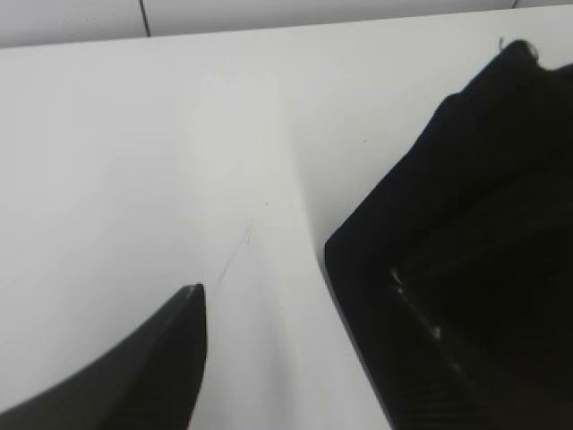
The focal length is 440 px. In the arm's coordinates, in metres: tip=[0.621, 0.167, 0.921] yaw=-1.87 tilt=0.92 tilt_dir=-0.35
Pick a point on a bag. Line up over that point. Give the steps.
Bag: at (501, 134)
Spot straight below the gripper: (270, 394)
Gap right in the image ≈ 0.065 m
Gap up in the image ≈ 0.057 m
Image right, in the arm's axes = (cos(yaw), sin(yaw)) = (cos(-1.87), sin(-1.87)) = (-0.295, -0.956)
Image up, in the arm's axes = (-sin(yaw), cos(yaw)) = (0.956, -0.295)
Move = gap right · image right + gap up · image up = 0.065 · (-0.295, -0.956) + 0.057 · (0.956, -0.295) = (0.035, -0.079) m
Target = tip + move = (0.621, 0.167) + (0.035, -0.079) = (0.656, 0.088) m
Distance to move = √(0.035² + (-0.079)²) = 0.086 m
Lined up already (within 0.02 m)? 0.086 ≥ 0.02, so no
